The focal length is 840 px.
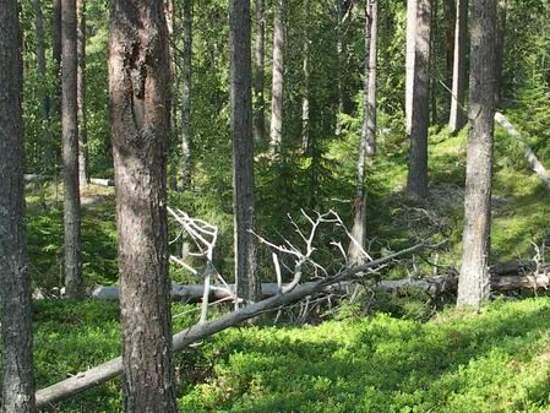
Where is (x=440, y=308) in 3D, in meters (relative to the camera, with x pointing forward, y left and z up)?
(13.68, -2.74, -1.69)

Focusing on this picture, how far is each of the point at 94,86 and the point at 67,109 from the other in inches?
648

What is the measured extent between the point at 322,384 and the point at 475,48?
558 centimetres

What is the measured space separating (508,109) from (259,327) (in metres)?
14.6

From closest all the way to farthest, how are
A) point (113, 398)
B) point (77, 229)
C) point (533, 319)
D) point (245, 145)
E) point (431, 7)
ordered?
point (113, 398)
point (533, 319)
point (245, 145)
point (77, 229)
point (431, 7)

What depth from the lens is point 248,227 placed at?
13.6m

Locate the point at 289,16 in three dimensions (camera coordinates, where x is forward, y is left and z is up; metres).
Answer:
(27.74, -0.54, 6.25)

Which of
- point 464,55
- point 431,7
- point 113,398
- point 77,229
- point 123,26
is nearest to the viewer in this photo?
point 123,26

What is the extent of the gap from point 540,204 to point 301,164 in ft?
19.6

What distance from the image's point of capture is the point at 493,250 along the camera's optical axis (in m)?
17.5

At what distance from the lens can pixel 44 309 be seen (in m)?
14.6

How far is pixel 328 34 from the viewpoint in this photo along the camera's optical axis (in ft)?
91.1

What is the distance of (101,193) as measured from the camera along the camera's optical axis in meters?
25.7

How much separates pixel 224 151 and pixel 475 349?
813cm

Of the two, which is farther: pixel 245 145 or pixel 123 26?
pixel 245 145

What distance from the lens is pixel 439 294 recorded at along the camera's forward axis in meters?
14.1

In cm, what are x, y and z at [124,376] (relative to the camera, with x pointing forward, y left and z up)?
(801, 134, -155)

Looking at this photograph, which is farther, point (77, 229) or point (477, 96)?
point (77, 229)

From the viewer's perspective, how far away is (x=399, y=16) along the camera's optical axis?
32812 mm

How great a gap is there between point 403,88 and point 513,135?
8.34 meters

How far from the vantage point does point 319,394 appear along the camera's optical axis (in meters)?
9.41

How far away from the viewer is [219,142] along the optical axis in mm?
18513

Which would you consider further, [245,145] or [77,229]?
[77,229]
